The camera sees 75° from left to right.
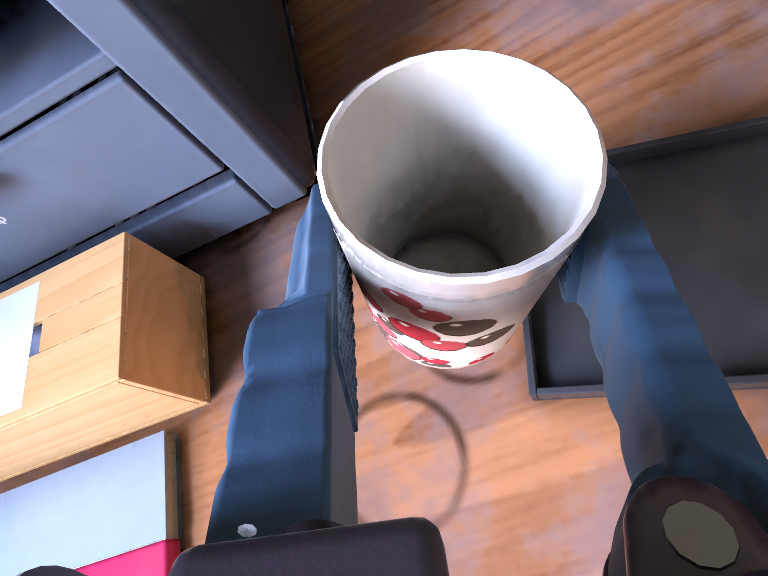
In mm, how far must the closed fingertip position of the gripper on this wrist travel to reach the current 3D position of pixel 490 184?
60

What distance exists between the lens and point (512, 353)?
0.28 m

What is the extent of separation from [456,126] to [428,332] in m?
0.07

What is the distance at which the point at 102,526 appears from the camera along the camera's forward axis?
32.4 centimetres

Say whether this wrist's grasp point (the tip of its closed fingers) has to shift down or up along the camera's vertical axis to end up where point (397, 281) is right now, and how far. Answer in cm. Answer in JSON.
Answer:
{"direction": "down", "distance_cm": 2.6}

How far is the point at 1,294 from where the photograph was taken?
1.167ft

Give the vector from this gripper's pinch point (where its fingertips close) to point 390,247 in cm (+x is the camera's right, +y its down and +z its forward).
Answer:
(1.8, 0.9, 3.3)

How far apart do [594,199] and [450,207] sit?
0.10m

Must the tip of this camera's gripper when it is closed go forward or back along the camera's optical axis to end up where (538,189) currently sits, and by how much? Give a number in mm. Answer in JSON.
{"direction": "back", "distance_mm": 22}

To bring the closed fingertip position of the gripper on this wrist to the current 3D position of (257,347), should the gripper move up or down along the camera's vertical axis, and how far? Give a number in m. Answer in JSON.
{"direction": "down", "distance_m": 0.042}

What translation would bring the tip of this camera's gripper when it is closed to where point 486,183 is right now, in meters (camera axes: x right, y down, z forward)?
(0.057, -0.015, 0.002)

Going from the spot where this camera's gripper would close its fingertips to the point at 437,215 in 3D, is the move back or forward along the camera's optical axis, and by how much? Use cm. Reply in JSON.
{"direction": "forward", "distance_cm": 3.0}

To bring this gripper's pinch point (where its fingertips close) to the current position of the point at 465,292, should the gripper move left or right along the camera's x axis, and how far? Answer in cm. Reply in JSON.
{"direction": "right", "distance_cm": 3.6}

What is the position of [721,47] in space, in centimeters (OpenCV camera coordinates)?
(20.6, -14.7, 30.4)

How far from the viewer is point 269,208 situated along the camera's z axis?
0.37 m

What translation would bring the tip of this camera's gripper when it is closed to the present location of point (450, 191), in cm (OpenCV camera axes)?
(4.4, -1.4, 1.3)

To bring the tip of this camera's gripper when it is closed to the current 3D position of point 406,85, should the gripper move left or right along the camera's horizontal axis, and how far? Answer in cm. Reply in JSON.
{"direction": "right", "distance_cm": 2.3}

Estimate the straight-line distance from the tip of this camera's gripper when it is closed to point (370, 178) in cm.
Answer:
2.4

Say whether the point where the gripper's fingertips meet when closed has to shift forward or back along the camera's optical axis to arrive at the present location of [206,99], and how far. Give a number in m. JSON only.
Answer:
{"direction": "forward", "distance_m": 0.080}

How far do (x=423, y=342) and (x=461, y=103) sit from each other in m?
0.09
